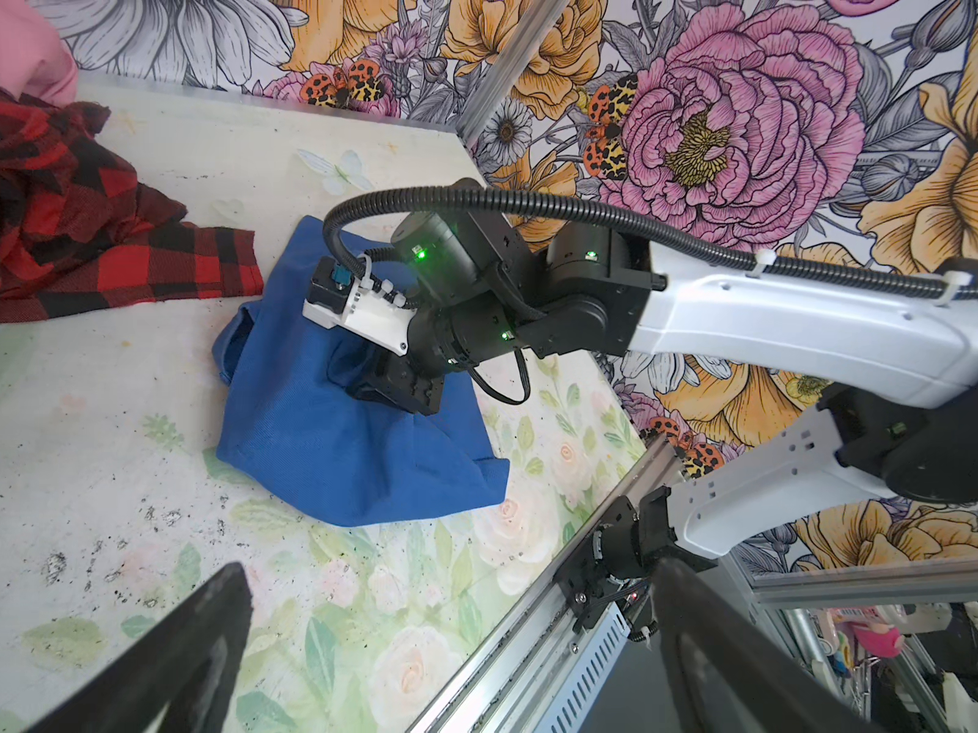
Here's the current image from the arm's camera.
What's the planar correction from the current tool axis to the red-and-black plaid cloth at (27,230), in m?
left: 0.301, up: 0.030
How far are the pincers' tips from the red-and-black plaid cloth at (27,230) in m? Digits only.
0.386
